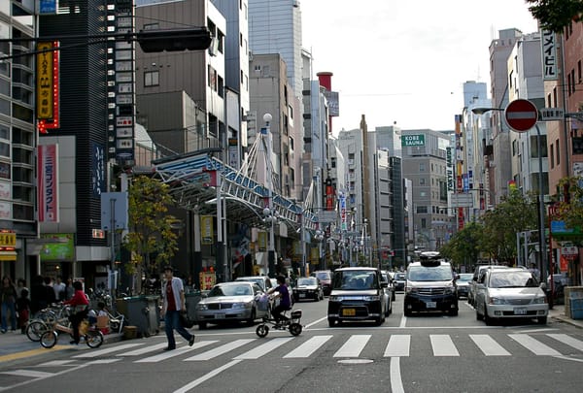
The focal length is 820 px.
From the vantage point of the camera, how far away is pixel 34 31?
104ft

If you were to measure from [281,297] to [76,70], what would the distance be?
66.9 ft

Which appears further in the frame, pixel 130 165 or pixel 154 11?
pixel 154 11

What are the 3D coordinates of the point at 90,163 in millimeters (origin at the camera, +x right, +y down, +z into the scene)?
(-9110, -1500, 37094)

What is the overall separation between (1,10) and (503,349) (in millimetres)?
21755

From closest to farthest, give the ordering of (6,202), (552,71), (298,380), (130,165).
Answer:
(298,380)
(6,202)
(130,165)
(552,71)

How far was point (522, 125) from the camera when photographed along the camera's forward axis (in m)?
24.7

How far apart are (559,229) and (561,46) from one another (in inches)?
795

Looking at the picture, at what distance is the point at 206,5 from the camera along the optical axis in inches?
2360

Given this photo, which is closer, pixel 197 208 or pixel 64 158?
pixel 64 158

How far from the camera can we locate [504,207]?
52531 mm

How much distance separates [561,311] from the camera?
31.7 metres

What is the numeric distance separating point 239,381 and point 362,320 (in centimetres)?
1270

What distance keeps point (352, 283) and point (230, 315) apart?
13.5 feet

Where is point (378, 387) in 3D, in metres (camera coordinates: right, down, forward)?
(1.24, 2.74, 11.70)

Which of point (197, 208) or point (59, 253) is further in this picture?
point (197, 208)

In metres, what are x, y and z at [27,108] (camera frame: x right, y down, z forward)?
(-10.12, -3.39, 31.34)

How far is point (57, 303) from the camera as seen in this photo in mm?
26953

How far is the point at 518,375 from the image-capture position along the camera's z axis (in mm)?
12852

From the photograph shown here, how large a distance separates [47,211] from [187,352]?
15716 mm

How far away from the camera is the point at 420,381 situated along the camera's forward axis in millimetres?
12188

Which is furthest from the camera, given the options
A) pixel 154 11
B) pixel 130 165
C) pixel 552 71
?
pixel 154 11

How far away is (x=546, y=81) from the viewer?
50.3m
